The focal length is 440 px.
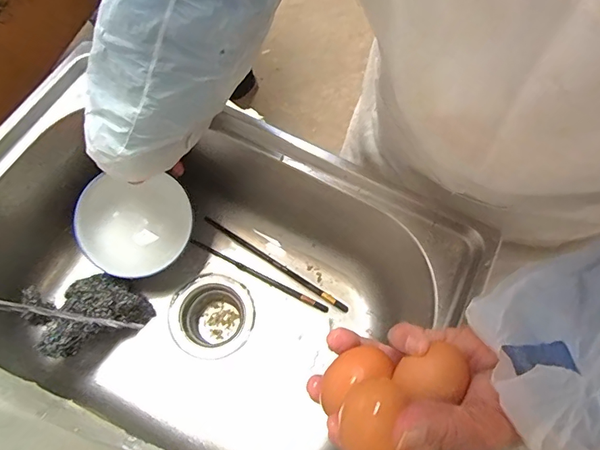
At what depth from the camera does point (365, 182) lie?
477 millimetres

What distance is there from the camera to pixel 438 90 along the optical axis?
0.236 meters

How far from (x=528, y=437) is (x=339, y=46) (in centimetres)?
139.4

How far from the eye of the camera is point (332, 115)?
1427mm

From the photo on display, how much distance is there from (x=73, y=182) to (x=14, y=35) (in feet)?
1.708

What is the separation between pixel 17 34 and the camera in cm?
85.5

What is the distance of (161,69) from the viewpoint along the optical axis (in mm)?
353

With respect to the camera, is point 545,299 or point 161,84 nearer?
point 545,299

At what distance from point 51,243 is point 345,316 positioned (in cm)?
38.6

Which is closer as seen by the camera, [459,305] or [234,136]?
[459,305]

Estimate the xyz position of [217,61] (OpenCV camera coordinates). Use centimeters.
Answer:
(-6.7, -13.3, 35.4)

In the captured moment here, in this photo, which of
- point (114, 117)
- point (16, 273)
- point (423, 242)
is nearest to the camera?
point (114, 117)

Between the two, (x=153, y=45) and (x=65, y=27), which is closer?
(x=153, y=45)

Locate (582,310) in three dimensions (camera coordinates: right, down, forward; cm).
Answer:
(15.3, 4.6, 23.6)

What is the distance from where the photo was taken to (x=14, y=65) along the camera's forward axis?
90.2cm

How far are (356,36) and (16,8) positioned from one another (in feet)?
3.250

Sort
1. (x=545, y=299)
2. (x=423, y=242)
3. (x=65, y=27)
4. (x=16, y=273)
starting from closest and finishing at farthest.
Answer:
(x=545, y=299), (x=423, y=242), (x=16, y=273), (x=65, y=27)

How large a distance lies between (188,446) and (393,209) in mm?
356

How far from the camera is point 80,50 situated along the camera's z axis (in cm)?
50.8

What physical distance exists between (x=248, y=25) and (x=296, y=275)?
0.354 meters

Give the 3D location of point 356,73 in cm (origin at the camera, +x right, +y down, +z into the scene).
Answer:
(19.0, -50.7, 146.2)

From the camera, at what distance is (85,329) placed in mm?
492

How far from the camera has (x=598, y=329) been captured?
226mm
